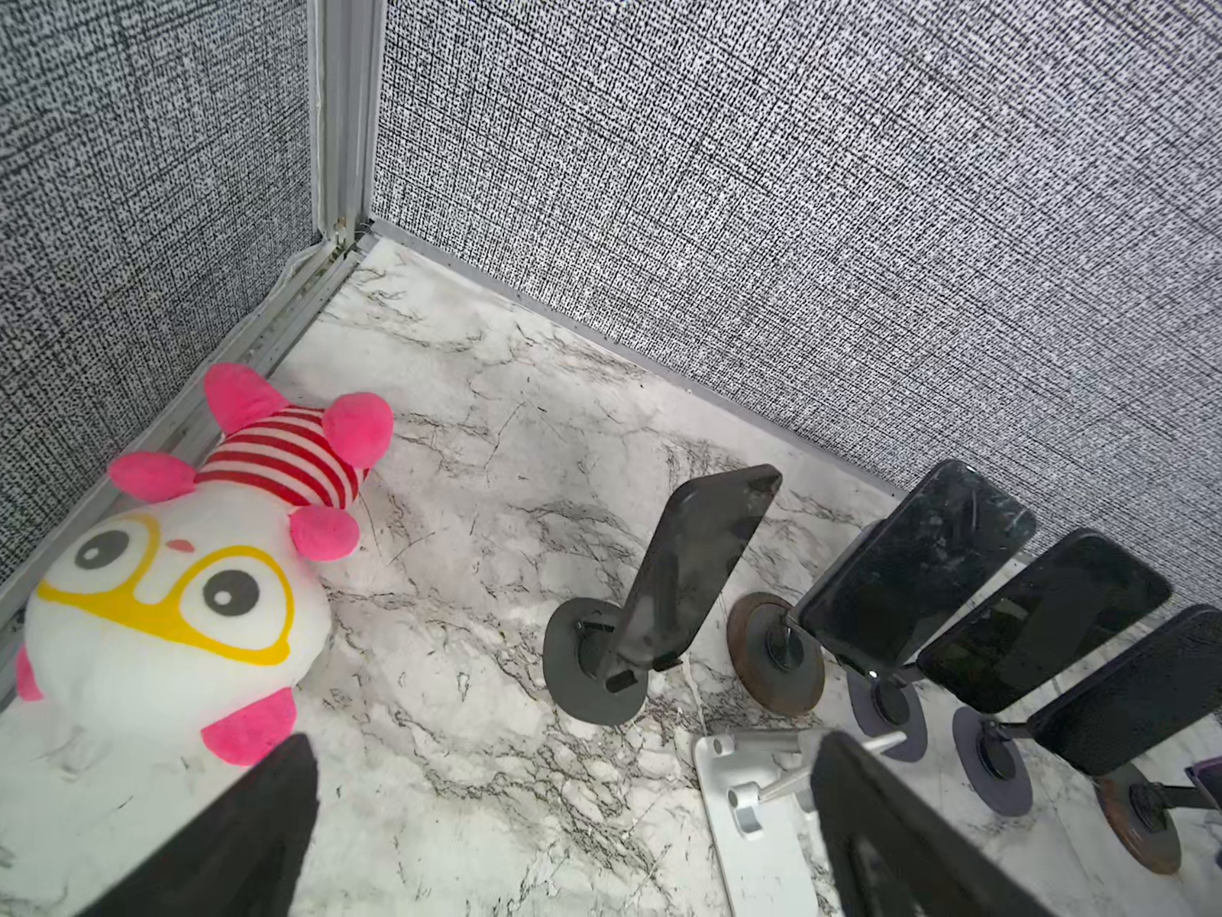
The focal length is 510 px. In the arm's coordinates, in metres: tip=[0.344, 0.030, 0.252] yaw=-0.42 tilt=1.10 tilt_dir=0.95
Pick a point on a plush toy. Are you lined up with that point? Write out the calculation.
Plush toy: at (165, 605)
Spot straight below the gripper: (397, 819)
Offset right in the image ≈ -0.119 m
Offset up in the image ≈ 0.071 m
Image right, in the arm's axes = (cos(yaw), sin(yaw)) = (cos(-0.42), sin(-0.42)) = (0.913, -0.408)
Image up, in the arm's axes = (-sin(yaw), cos(yaw)) = (0.408, 0.913)
Move = offset right * image right + offset up * image up = -0.119 * (0.913, -0.408) + 0.071 * (0.408, 0.913) = (-0.080, 0.113) m
Target = tip + move = (0.344, 0.030) + (-0.080, 0.113) = (0.264, 0.143) m
Length of the move = sqrt((-0.080)^2 + 0.113^2) = 0.138 m
Lined up (within 0.02 m)? 0.138 >= 0.02, so no
